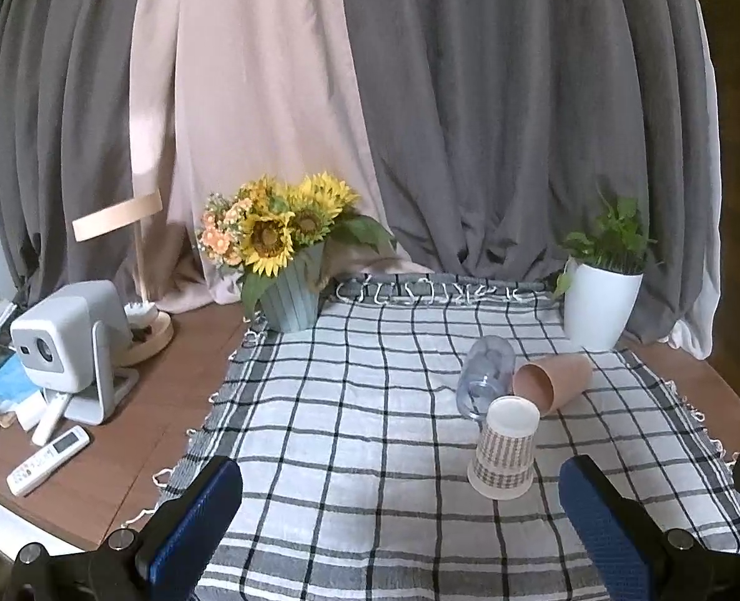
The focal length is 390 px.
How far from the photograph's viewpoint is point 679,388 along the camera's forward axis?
19.04 inches

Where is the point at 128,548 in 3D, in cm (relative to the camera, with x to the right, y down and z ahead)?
(-5.5, 5.1, 5.8)

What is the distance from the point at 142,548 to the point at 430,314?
700 mm

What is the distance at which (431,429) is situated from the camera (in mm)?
452

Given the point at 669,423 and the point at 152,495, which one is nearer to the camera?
the point at 152,495

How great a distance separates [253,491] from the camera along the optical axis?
1.210 feet

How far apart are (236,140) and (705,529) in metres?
0.94

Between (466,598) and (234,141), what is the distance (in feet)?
2.56

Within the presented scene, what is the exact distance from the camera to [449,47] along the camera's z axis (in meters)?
0.56

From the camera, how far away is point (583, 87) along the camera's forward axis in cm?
55.7

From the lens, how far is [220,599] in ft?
0.84

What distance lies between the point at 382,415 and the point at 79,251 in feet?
2.71

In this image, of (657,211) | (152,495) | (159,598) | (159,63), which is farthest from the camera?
(159,63)

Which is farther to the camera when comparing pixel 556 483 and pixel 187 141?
pixel 187 141

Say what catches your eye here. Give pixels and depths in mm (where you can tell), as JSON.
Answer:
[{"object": "sunflower vase", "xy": [288, 295], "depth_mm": 658}, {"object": "white potted plant", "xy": [602, 307], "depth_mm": 563}, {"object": "white projector", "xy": [65, 351]}, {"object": "clear plastic cup", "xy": [486, 371]}, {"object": "remote", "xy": [49, 462]}, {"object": "tan cup", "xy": [555, 382], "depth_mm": 426}]

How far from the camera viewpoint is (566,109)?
23.96 inches

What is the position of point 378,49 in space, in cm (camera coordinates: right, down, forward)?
(0.5, -47.5, 61.0)

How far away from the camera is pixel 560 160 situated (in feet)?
2.17
